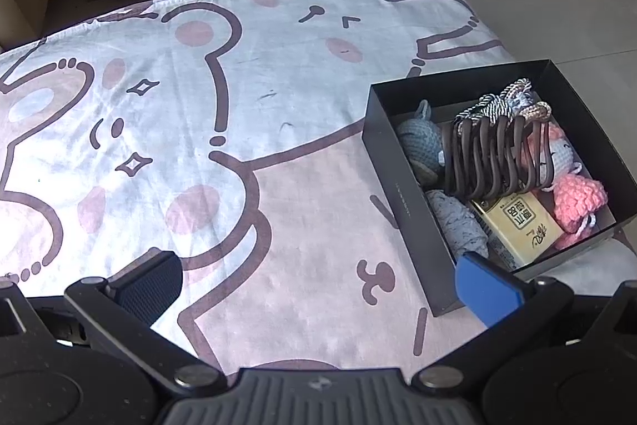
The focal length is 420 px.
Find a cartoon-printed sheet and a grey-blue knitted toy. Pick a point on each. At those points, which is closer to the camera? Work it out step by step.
Cartoon-printed sheet: pixel (197, 125), depth ≈ 38.3 cm
Grey-blue knitted toy: pixel (417, 133), depth ≈ 31.6 cm
Compare the depths: 31.6 < 38.3
Answer: grey-blue knitted toy
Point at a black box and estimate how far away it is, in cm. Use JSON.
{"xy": [447, 93], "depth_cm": 35.8}
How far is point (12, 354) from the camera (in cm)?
5.2
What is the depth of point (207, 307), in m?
0.289
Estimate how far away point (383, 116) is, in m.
0.310
